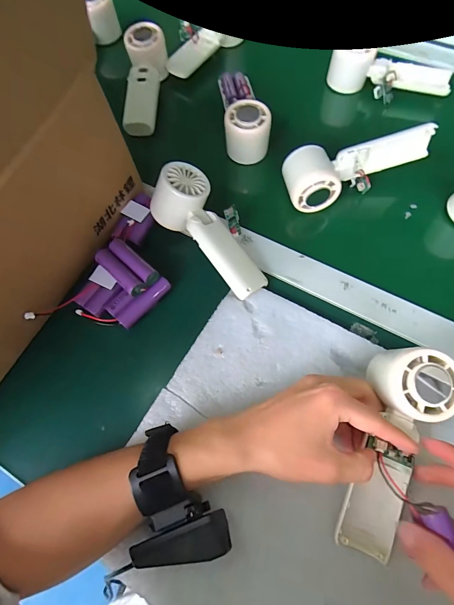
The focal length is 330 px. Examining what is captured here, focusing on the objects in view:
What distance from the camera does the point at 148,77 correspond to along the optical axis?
0.476 metres

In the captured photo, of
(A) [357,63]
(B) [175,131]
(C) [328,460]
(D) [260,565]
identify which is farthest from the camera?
(B) [175,131]

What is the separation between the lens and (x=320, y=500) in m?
0.278

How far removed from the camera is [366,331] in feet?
1.133

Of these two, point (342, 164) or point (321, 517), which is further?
point (342, 164)

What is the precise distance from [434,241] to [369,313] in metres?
0.174

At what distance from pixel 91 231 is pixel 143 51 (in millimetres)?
304

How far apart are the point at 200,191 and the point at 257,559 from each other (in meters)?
0.339

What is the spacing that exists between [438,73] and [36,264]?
0.582m

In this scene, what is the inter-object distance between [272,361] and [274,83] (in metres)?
0.525

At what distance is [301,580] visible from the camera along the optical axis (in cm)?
25.6

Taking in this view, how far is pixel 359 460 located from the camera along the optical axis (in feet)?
0.791

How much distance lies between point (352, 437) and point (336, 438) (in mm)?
13

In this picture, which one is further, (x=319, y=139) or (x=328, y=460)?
(x=319, y=139)

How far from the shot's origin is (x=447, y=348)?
33.4cm

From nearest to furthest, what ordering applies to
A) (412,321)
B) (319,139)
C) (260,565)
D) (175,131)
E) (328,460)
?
1. (328,460)
2. (260,565)
3. (412,321)
4. (175,131)
5. (319,139)

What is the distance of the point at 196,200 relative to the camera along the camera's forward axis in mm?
360

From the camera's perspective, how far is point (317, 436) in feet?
0.779

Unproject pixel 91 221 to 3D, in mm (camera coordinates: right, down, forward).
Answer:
(-141, -85, 348)

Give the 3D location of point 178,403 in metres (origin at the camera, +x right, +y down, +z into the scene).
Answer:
(-0.046, 0.096, 0.314)

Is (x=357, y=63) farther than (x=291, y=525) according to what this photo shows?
Yes

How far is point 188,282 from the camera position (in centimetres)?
39.7

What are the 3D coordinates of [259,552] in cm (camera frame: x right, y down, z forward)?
(2.6, 19.8, 26.4)
